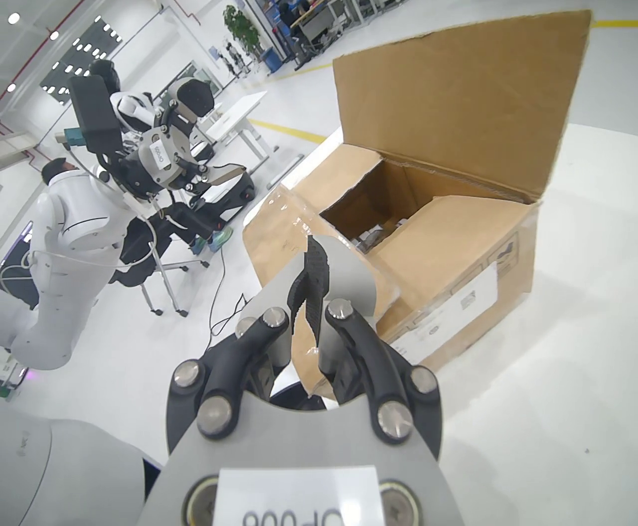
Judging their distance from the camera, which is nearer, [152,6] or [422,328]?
[422,328]

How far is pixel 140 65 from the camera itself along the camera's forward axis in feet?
17.087

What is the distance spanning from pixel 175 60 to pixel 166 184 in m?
7.618

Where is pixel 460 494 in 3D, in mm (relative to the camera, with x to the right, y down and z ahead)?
(150, 237, 214)

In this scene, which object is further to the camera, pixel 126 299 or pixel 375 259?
pixel 126 299

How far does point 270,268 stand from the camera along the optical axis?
309mm

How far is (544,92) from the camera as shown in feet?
0.418

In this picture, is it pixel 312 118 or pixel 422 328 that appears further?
pixel 312 118

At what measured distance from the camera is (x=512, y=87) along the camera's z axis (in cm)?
14.2

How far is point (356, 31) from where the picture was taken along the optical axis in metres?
3.809

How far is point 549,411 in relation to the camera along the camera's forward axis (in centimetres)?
20.8

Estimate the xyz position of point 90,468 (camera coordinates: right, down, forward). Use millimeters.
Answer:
(-337, 329, 330)

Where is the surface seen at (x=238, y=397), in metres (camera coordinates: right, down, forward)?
(-0.018, 0.037, 0.061)

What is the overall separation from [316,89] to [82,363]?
438.3 centimetres

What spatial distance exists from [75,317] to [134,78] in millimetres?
7418

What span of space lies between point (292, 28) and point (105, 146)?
19.135 feet

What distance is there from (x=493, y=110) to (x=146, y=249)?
2.017 metres

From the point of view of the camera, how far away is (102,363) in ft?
7.303

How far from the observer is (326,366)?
9.3 cm

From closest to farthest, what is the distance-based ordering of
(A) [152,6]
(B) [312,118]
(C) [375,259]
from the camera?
1. (C) [375,259]
2. (B) [312,118]
3. (A) [152,6]

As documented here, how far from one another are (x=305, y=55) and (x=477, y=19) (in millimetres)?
3516

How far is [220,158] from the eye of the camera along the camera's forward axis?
3.736 m

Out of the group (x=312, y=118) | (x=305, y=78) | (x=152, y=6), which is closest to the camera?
(x=312, y=118)
